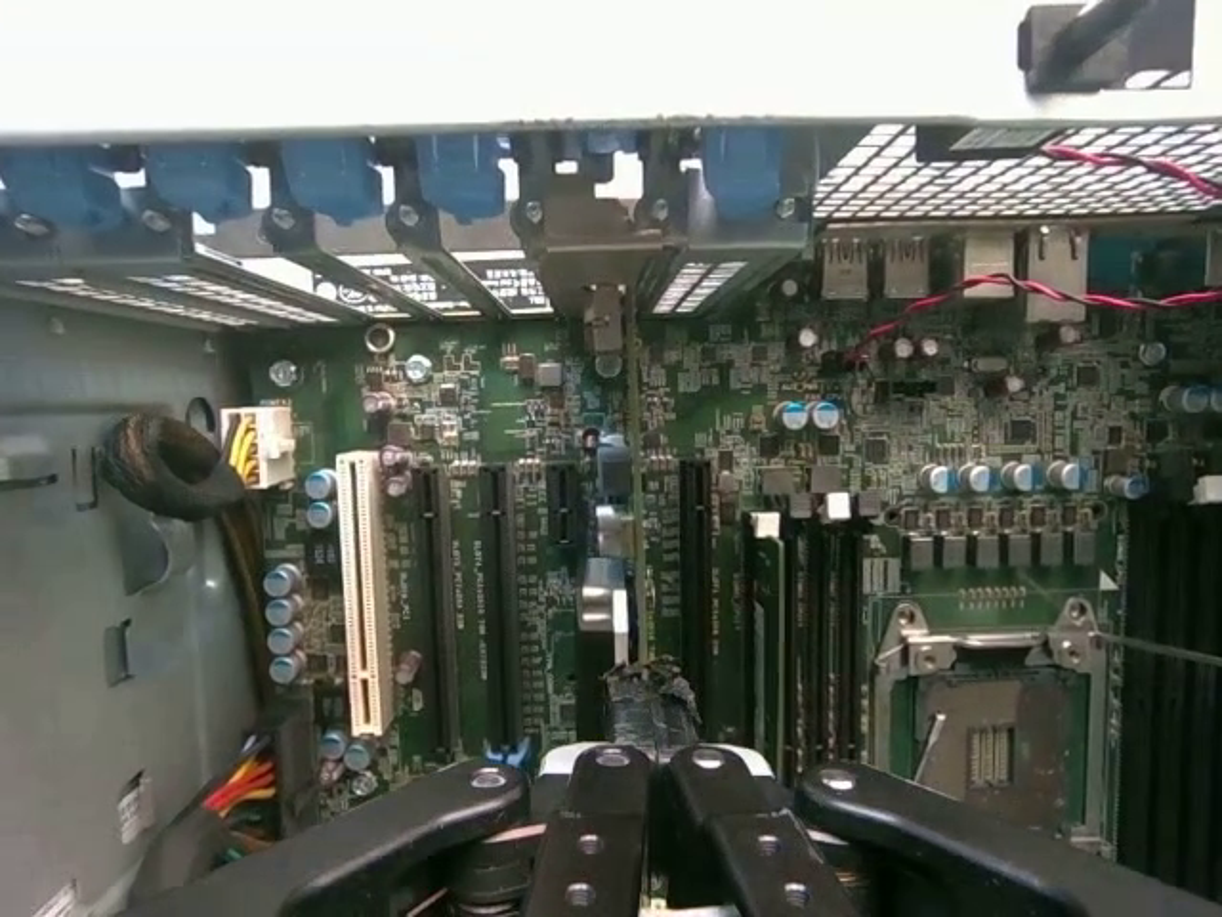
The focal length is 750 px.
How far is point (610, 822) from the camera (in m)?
0.09
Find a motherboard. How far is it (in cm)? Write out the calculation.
Pixel: (860, 530)
Endpoints: (267, 524), (1125, 566)
Apparent size = √((1125 - 267)² + (566 - 524)²) = 859 px
Real size ≈ 27.4 cm
Distance = focal length × real size / apparent size = 750 × 27.4 / 859 = 23.9 cm
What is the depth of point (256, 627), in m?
0.23
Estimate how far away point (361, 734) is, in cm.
22.7
